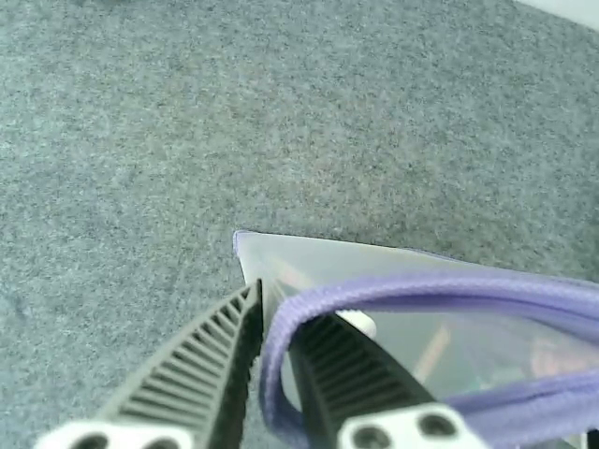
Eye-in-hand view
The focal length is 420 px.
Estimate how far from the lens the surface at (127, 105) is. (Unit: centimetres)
32.2 centimetres.
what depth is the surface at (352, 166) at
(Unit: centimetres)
33.3 centimetres.
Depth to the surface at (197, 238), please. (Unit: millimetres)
299 millimetres.
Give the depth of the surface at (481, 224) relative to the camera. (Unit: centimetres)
33.2 centimetres.
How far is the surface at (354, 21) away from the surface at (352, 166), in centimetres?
14.0 centimetres.
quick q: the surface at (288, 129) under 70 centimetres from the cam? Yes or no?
Yes.
